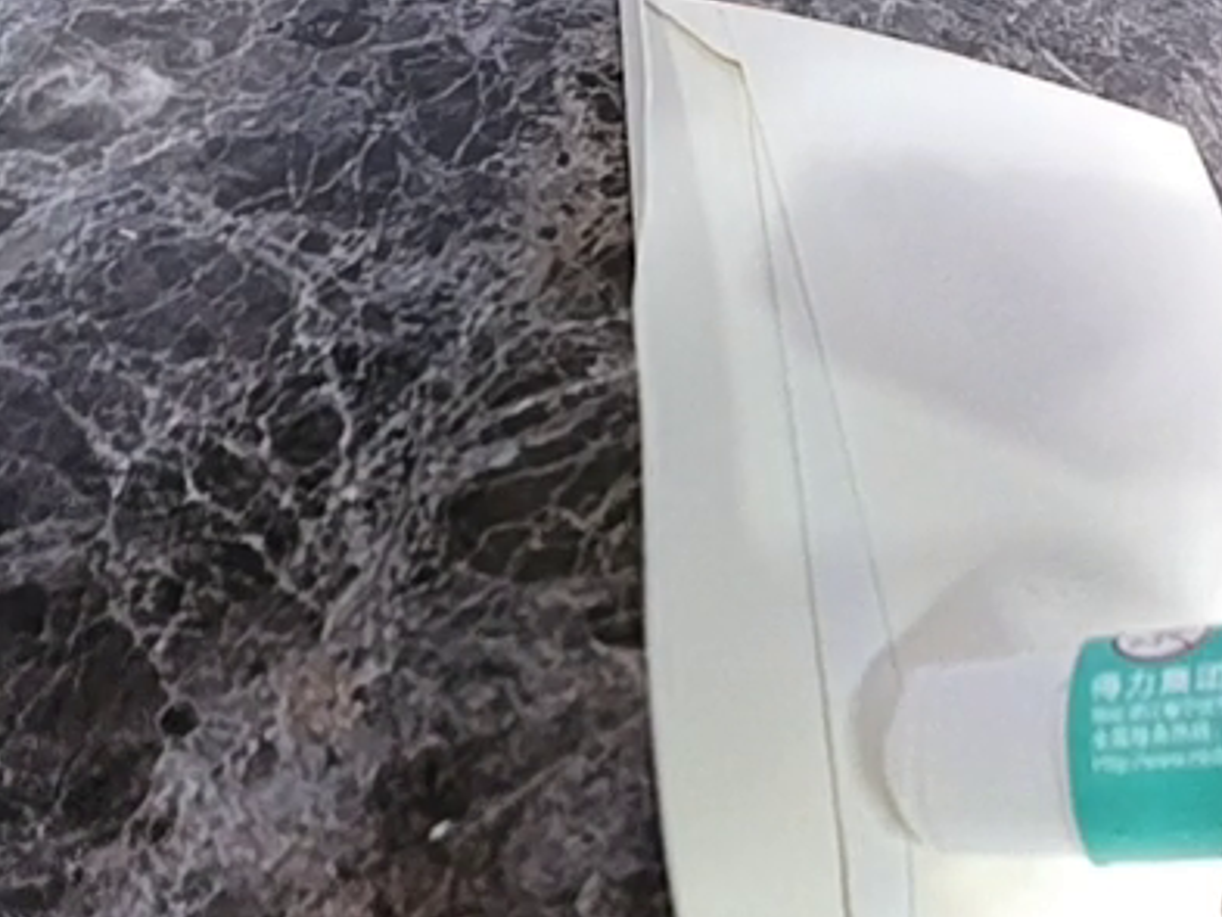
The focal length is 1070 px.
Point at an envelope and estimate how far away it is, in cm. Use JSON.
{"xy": [968, 411], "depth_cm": 13.5}
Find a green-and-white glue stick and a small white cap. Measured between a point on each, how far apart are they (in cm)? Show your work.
Green-and-white glue stick: pixel (1167, 741), depth ≈ 8.7 cm
Small white cap: pixel (974, 756), depth ≈ 10.3 cm
Gap in the image plane ≈ 1.4 cm
Depth gap = 10.3 - 8.7 = 1.6 cm
Total distance = sqrt(gap in the image plane^2 + depth gap^2) = sqrt(1.4^2 + 1.6^2) = 2.1 cm
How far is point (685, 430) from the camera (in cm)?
12.2
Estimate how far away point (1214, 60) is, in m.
0.193
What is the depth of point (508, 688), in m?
0.106
